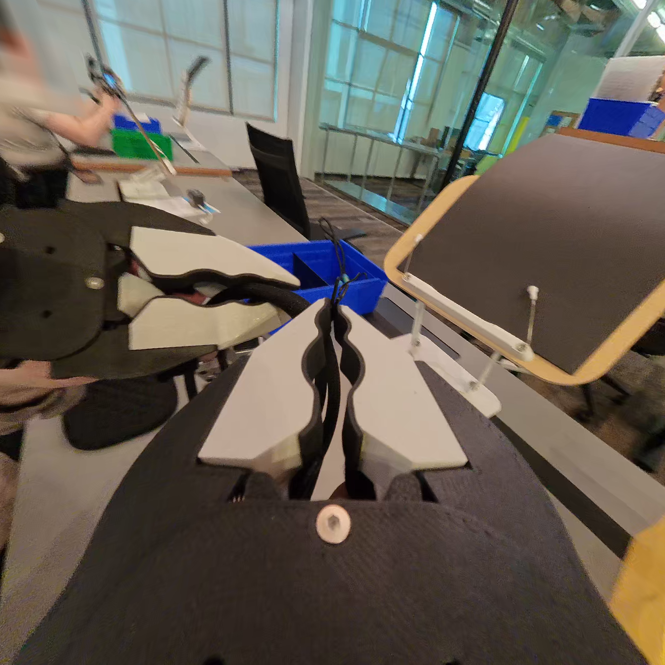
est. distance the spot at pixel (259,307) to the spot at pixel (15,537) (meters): 0.356
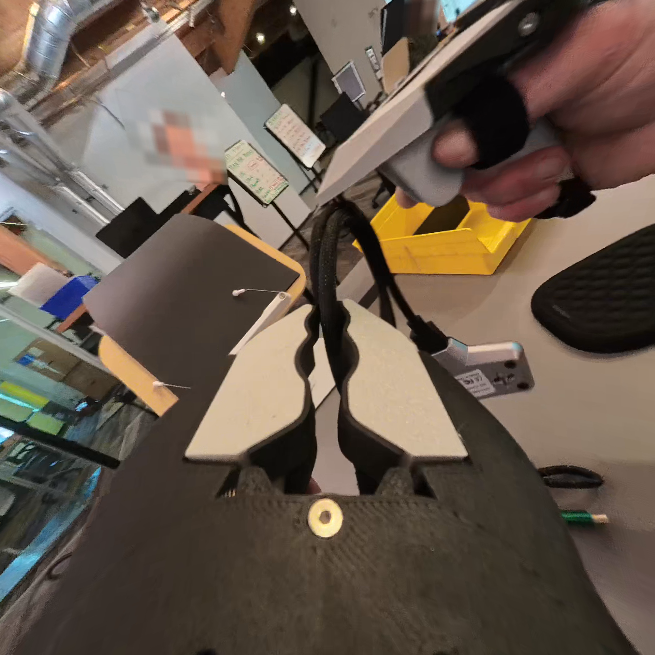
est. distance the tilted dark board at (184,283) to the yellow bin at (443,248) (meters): 0.466
